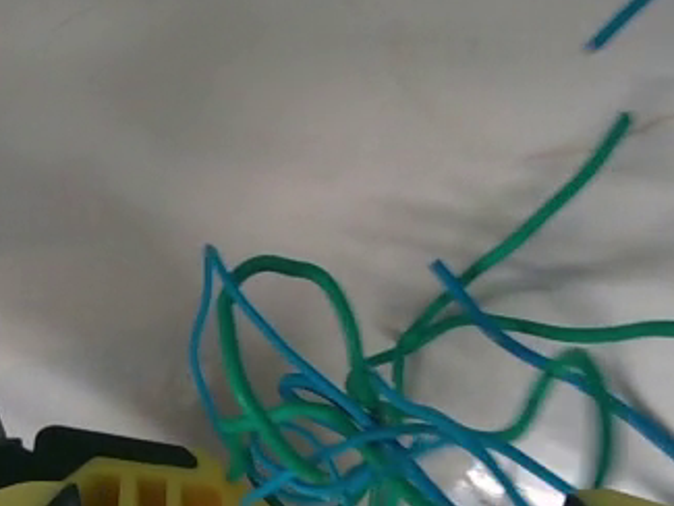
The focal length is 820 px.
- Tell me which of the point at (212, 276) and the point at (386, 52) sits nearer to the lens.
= point at (386, 52)
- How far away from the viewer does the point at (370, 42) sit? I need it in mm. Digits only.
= 200
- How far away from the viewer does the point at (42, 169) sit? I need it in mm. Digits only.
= 280
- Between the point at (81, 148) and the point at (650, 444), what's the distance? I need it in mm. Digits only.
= 192
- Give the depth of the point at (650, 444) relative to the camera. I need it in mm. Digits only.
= 175
